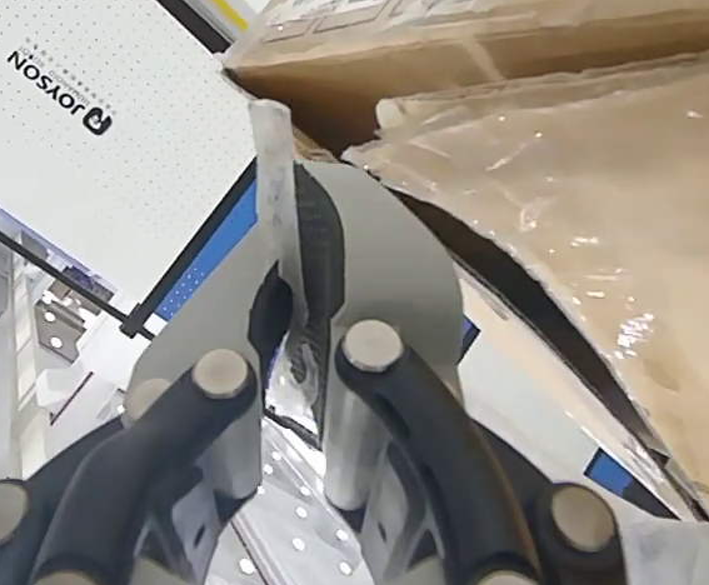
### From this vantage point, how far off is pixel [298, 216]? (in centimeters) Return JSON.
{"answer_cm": 11.0}

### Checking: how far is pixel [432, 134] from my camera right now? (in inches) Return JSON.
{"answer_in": 4.6}

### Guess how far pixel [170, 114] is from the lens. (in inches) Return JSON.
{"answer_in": 83.0}

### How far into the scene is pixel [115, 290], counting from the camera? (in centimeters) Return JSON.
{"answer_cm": 217.2}

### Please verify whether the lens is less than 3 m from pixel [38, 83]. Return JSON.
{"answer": true}

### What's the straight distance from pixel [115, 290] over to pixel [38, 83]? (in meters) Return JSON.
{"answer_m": 0.779}

